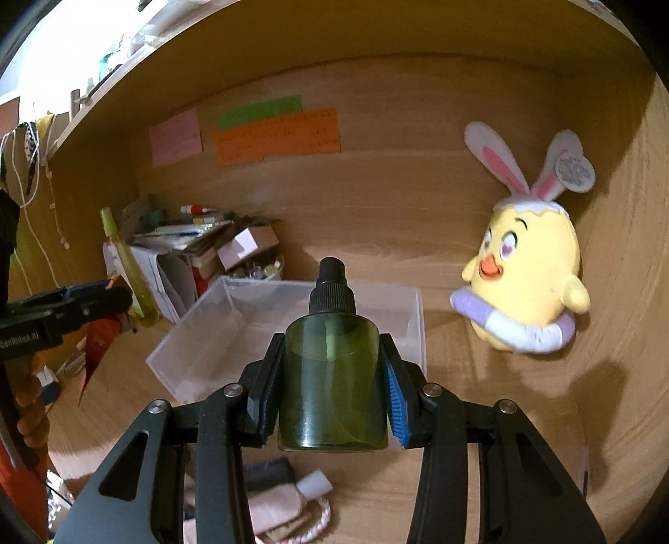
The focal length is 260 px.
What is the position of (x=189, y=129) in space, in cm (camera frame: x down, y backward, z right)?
(-26.1, -35.2, -24.8)

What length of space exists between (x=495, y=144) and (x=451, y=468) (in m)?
0.33

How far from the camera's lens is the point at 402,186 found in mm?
328

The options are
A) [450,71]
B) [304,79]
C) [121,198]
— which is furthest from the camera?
[121,198]

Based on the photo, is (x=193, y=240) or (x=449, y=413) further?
(x=193, y=240)

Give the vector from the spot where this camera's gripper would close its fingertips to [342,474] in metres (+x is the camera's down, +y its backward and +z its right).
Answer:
(0.134, -0.047, 0.010)

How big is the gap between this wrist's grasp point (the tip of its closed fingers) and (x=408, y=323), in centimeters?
19.5

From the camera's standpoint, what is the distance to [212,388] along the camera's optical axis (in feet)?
0.87

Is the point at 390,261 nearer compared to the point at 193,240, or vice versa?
the point at 193,240

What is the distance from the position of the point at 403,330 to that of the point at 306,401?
249 mm

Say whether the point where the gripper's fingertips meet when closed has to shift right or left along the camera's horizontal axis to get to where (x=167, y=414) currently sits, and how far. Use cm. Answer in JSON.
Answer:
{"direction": "left", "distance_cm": 5.2}

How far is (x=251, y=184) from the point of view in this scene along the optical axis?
1.263 feet

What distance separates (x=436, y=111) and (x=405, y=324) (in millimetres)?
276

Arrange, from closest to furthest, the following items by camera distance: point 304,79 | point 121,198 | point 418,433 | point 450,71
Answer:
point 418,433, point 450,71, point 304,79, point 121,198

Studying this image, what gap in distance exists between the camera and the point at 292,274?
0.45 metres

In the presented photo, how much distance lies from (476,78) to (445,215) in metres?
0.20

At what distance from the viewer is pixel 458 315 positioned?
332 millimetres

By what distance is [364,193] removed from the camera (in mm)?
349

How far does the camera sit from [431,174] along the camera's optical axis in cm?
30.7

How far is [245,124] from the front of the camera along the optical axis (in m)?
0.33

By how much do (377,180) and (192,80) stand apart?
288 mm

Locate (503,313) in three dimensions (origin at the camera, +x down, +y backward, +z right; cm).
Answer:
(3.5, -20.8, 16.8)

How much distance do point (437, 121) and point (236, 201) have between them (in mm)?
337

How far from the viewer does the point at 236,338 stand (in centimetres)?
33.8

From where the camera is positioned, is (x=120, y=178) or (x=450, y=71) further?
(x=120, y=178)

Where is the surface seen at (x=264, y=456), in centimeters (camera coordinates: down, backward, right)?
(16.7, -19.4, -6.1)

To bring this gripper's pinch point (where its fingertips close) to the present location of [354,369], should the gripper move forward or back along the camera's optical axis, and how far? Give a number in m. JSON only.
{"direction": "back", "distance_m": 0.044}
